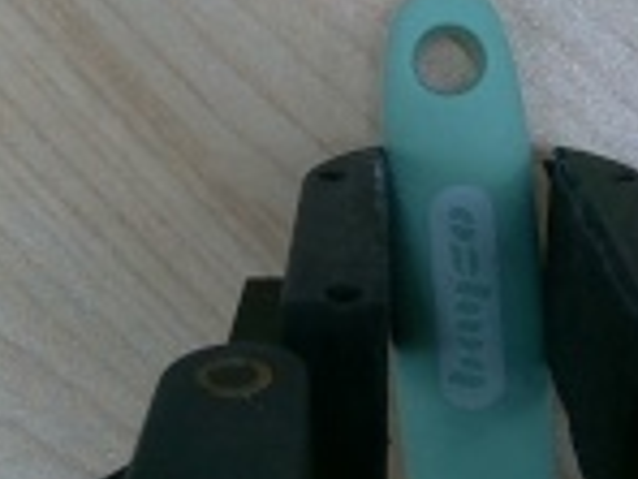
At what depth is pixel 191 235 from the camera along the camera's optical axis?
0.11 metres

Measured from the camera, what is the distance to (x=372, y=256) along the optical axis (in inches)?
2.98

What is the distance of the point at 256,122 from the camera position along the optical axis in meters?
0.11

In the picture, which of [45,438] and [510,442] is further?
[45,438]

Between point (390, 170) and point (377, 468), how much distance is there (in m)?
0.03

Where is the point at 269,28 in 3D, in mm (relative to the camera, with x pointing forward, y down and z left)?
(109, -25, 6)

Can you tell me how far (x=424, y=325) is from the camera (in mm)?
91

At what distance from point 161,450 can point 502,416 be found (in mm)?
40

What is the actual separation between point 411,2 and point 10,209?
0.05m

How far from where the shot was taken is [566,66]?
0.350 feet

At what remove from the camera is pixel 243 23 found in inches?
4.32

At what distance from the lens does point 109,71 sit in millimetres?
112

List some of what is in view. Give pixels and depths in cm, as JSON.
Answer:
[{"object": "mint-green utensil handle", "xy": [472, 299], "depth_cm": 9.0}]

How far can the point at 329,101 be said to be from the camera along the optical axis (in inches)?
4.33

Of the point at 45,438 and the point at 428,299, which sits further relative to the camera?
the point at 45,438

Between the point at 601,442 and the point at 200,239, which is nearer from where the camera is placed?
the point at 601,442

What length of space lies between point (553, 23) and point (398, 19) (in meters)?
0.02

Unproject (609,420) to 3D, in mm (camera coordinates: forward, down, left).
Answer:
(76, 15, -24)
